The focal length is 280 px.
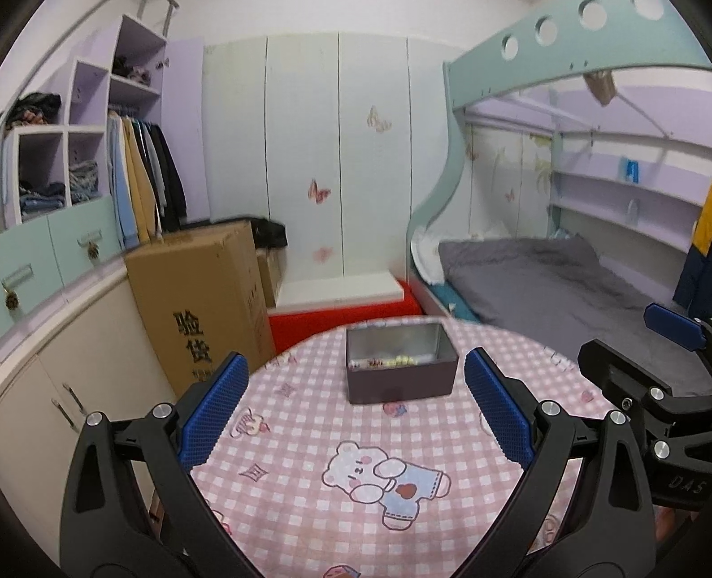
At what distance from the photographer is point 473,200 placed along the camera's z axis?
1.509 metres

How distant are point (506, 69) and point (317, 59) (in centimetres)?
95.7

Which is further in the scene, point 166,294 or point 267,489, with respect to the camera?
point 166,294

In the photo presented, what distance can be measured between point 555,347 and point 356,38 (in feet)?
5.607

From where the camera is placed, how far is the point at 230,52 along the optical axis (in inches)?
38.35

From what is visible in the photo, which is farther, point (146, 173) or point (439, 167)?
point (439, 167)

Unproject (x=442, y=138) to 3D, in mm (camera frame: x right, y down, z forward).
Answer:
(487, -842, 1343)

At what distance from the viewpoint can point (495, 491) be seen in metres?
0.203

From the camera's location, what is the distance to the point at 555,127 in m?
1.303

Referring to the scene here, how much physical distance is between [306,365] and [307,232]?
1.147 metres

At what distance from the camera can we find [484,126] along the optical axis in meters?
1.321

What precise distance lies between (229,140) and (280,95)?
14.08 inches

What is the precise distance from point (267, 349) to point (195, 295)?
407mm

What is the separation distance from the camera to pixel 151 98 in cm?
91.0

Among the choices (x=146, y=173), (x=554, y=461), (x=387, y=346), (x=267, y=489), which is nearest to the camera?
(x=554, y=461)

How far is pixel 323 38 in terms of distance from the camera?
3.383 feet

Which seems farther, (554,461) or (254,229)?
(254,229)

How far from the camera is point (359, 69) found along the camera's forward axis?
113.5 centimetres

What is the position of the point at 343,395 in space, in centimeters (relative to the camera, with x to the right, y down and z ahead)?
(-1.8, 14.8, 36.5)

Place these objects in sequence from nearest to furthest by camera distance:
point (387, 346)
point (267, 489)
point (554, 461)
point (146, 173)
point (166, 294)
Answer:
point (554, 461)
point (267, 489)
point (387, 346)
point (166, 294)
point (146, 173)

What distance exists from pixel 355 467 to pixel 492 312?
0.843 metres

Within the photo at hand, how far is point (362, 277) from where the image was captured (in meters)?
1.562

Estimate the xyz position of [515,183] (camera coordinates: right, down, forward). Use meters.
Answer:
(1.036, -0.672, 1.485)
